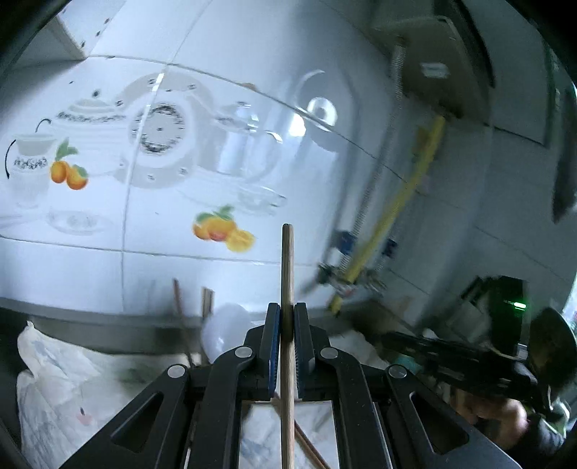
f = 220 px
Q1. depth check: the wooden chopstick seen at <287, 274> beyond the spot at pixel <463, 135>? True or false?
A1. false

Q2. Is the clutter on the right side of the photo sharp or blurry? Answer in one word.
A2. Blurry

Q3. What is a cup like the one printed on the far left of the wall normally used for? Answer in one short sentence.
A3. It is normally used for drinking hot drinks such as tea or coffee.

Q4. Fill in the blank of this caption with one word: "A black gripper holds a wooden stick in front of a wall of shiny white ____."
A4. Tiles

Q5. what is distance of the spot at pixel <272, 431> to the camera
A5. about 28.8 centimetres

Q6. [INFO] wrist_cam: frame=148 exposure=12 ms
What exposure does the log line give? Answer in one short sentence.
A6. The log line gives an exposure of 12 ms.

